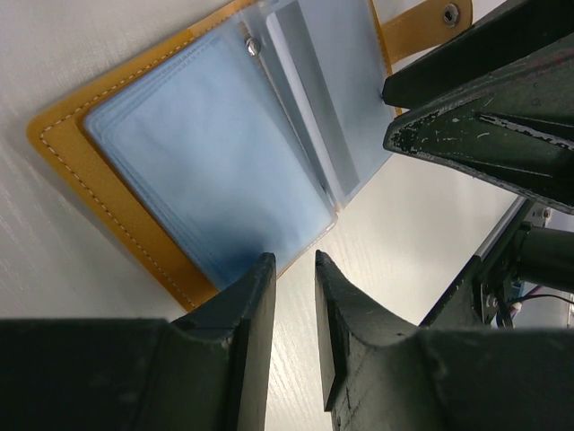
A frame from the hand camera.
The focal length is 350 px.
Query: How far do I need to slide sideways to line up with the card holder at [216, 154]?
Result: 1.0 in to the left
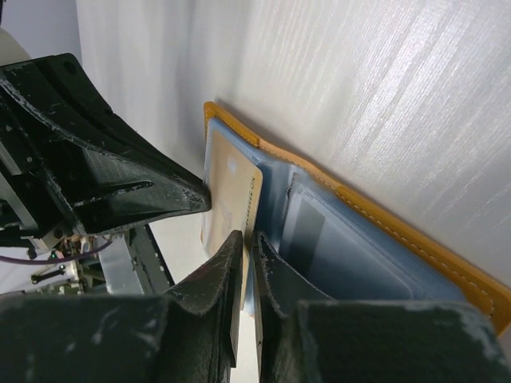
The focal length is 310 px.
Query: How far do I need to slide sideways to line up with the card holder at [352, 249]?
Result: 1.4 in to the right
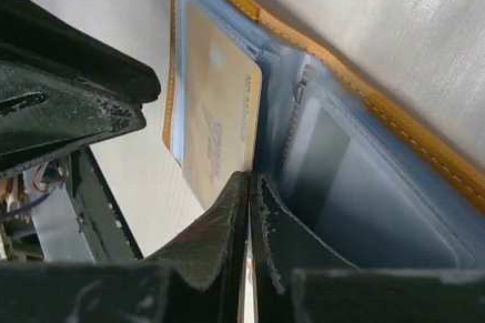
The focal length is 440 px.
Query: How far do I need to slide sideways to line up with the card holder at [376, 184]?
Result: 1.2 in to the right
